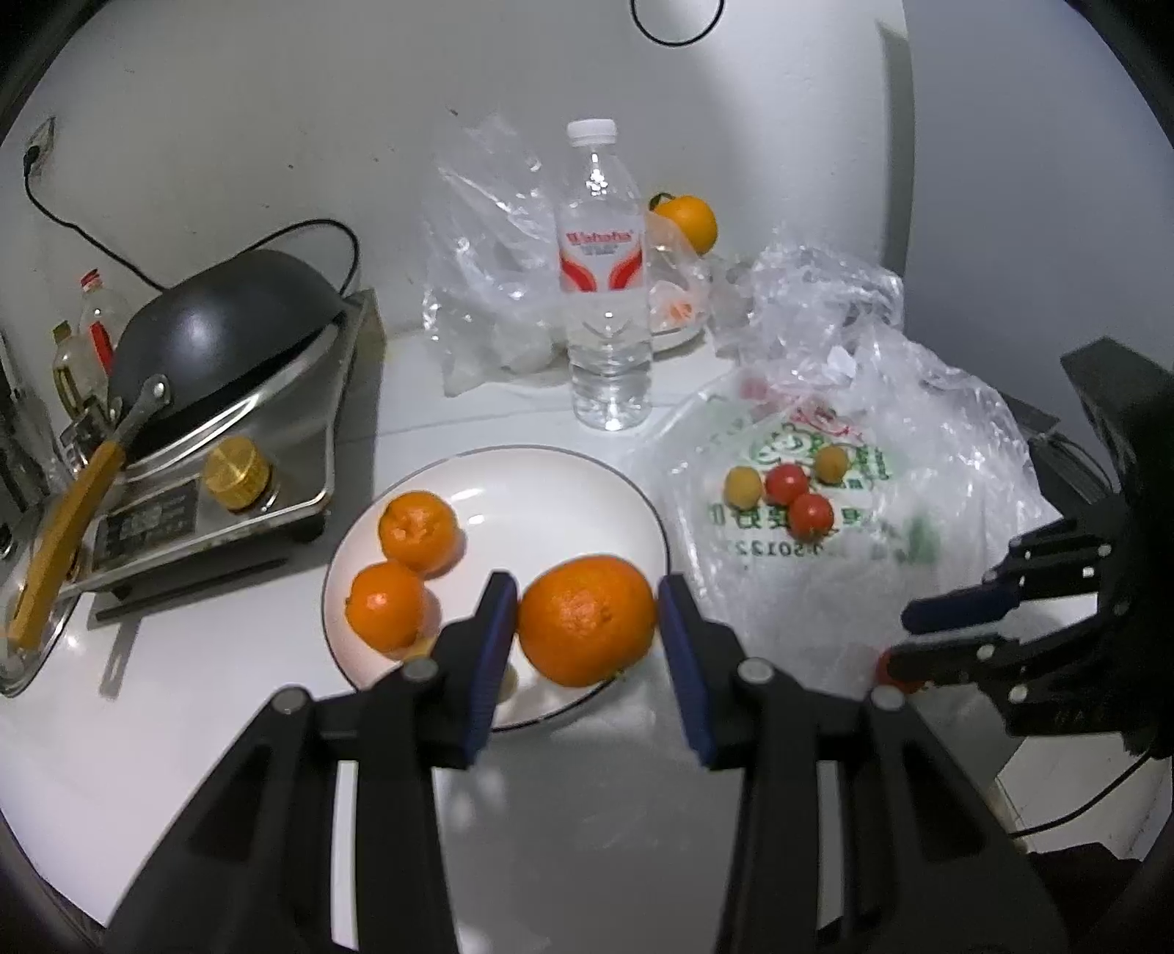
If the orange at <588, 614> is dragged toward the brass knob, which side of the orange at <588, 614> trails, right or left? right
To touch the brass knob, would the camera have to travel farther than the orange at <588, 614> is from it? yes
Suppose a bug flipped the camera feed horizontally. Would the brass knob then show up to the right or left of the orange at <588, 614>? right
